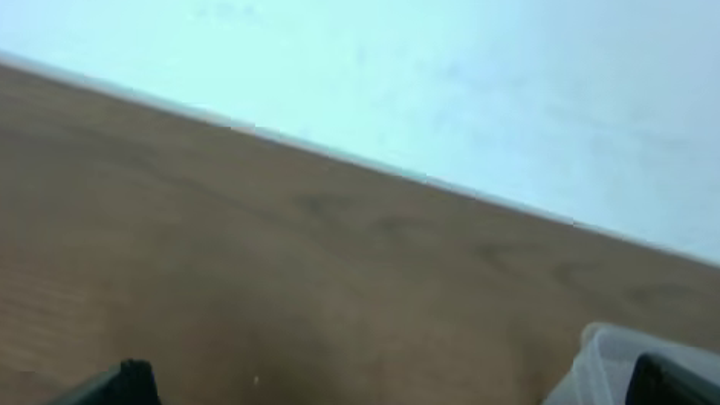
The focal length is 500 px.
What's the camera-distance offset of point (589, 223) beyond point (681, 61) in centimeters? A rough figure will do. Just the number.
14

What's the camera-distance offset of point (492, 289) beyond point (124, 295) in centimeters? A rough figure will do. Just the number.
11

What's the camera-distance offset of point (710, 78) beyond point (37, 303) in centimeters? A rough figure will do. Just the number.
14

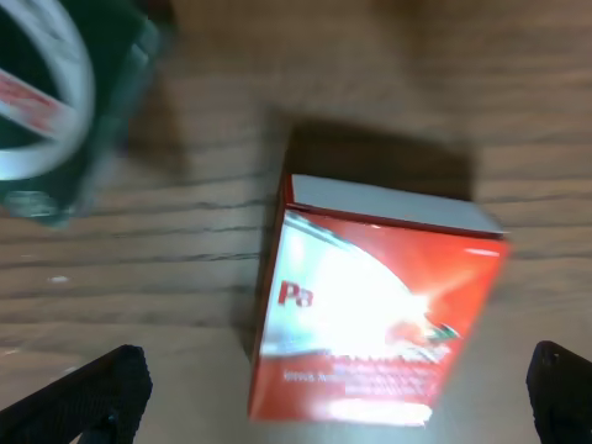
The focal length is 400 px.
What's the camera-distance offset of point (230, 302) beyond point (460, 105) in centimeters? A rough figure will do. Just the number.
3

